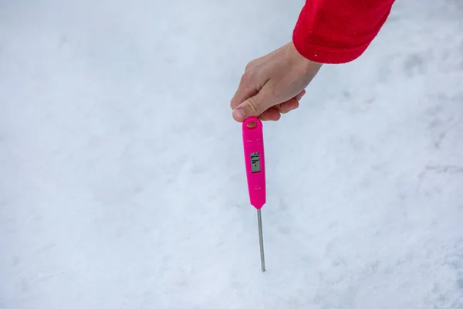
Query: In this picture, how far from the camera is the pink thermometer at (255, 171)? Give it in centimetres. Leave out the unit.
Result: 81
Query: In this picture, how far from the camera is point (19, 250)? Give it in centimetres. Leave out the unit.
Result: 95
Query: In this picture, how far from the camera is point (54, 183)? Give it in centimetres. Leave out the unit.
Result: 100
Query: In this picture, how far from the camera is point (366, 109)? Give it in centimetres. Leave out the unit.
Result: 102
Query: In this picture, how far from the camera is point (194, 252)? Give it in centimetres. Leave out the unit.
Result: 93
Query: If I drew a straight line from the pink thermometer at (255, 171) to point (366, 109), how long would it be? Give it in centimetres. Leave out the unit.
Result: 29
